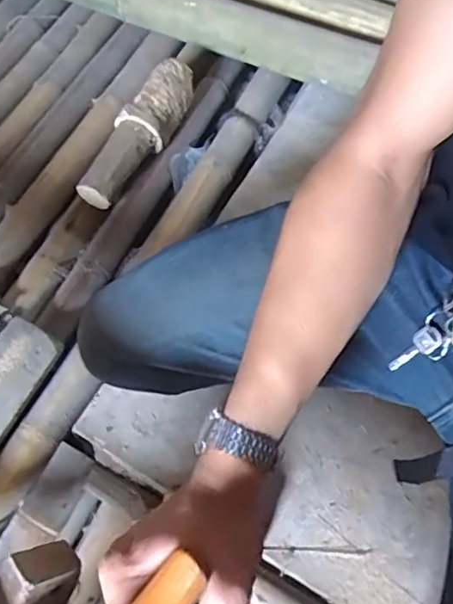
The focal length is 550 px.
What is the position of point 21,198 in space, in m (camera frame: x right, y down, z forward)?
(-0.305, -0.155, 0.812)

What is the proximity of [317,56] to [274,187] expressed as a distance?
0.738 feet

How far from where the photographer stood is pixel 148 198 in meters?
0.816

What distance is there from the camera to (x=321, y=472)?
2.202ft

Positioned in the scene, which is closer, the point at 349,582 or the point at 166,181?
the point at 349,582

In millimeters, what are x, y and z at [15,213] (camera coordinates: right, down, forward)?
(-312, -131, 808)

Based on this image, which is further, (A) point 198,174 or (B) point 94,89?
(B) point 94,89

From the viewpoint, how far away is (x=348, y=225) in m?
0.360

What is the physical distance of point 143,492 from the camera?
66.1 cm

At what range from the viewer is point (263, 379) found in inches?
14.31

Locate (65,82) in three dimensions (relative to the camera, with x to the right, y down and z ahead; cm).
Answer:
(-27.3, -37.3, 91.2)

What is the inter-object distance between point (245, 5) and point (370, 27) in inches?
8.35

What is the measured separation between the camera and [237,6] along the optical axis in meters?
0.827

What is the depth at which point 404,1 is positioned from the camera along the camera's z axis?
30.9cm

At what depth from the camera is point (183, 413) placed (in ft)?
2.265

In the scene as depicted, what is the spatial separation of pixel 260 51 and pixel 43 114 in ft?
1.198

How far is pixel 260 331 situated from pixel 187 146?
557mm

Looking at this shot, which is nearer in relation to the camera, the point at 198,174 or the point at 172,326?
the point at 172,326

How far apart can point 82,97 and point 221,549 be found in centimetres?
80.4

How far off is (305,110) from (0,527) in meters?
0.719

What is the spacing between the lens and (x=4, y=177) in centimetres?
83.5

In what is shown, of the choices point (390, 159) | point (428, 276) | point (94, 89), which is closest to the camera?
point (390, 159)

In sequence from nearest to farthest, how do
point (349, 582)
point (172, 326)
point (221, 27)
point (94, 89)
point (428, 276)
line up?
point (428, 276) → point (172, 326) → point (349, 582) → point (221, 27) → point (94, 89)
